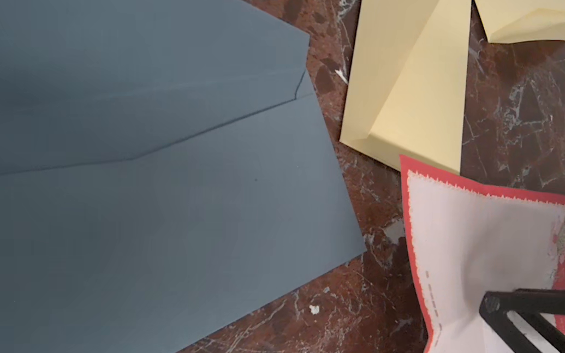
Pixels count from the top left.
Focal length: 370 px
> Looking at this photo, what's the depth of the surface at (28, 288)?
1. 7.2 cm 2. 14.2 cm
2.
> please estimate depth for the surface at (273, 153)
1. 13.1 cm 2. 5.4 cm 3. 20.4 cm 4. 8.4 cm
3.
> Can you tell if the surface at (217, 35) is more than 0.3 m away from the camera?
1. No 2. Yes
1.
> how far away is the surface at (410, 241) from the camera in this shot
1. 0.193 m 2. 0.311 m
1.
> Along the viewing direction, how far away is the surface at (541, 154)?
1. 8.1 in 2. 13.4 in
2.
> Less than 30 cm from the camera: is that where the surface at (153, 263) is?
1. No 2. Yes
2.
